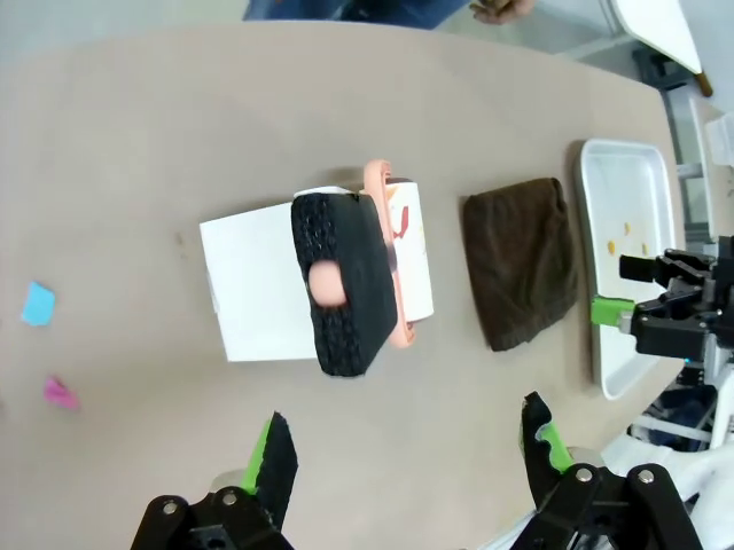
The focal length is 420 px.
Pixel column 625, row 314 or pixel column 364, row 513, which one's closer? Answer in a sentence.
Pixel column 625, row 314 is closest.
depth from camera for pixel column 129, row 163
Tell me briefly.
254 millimeters from the camera.
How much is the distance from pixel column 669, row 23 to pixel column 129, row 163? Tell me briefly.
Roughly 1290 millimeters in a straight line.
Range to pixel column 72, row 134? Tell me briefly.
Maybe 231 millimeters.
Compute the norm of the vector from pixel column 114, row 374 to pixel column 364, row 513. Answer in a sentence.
That's roughly 260 millimeters.
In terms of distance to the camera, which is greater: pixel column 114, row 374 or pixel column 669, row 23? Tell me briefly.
pixel column 669, row 23
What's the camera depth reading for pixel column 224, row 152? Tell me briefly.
Close to 287 millimeters.
